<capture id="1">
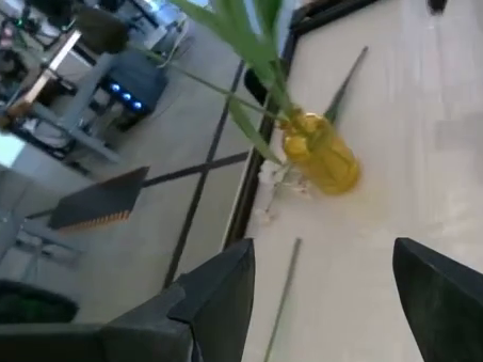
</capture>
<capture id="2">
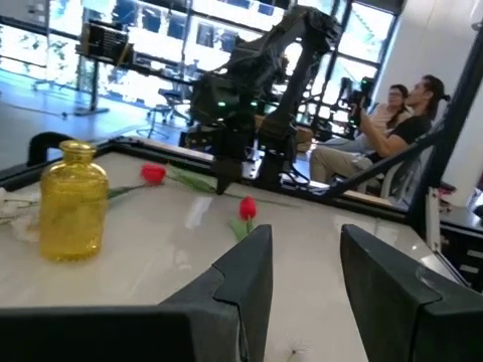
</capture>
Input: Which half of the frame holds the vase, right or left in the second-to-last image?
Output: right
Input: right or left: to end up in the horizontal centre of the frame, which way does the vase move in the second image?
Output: right
